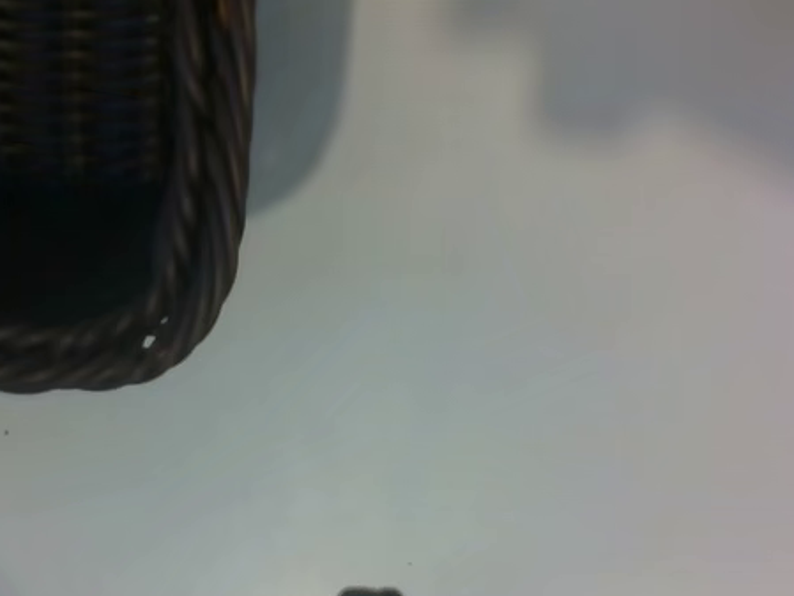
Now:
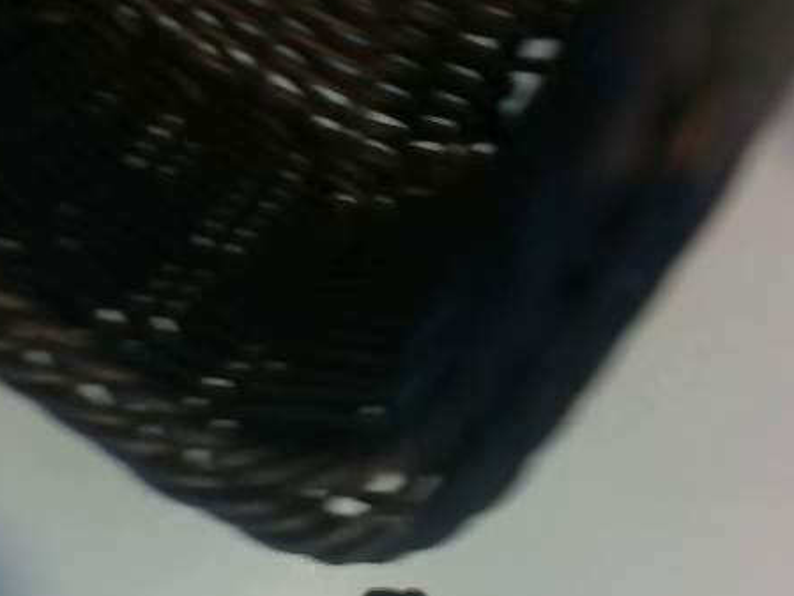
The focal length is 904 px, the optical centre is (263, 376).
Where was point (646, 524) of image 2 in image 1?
[627, 554]
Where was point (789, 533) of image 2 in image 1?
[768, 560]
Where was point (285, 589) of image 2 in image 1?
out of view
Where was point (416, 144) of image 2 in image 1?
moved
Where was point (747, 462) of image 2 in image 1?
[723, 491]
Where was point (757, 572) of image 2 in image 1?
out of view
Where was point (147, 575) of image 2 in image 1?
out of view
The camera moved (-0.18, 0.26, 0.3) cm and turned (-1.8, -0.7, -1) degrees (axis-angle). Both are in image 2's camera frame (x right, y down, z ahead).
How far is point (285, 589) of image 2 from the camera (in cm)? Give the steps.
Match in image 1: out of view, so can't triangulate
Depth ≈ 29.6 cm
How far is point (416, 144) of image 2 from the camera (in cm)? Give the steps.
Match in image 1: it moved, so can't triangulate
Depth ≈ 26.2 cm
